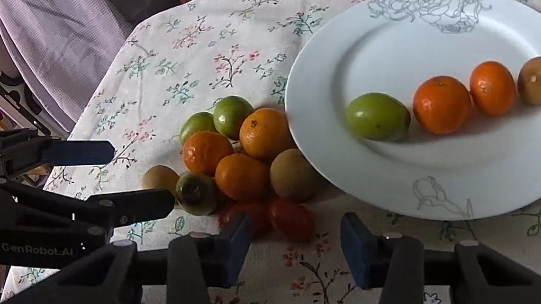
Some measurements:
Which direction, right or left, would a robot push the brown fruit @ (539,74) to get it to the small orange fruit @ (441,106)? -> Left
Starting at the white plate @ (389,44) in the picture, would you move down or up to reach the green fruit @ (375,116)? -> Down
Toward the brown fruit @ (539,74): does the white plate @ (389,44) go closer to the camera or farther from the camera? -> Closer
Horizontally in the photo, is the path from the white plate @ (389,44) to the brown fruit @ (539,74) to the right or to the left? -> Right
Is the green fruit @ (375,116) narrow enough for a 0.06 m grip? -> Yes
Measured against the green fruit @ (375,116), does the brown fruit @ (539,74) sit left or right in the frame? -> Right
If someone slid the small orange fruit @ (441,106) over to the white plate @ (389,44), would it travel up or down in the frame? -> Up
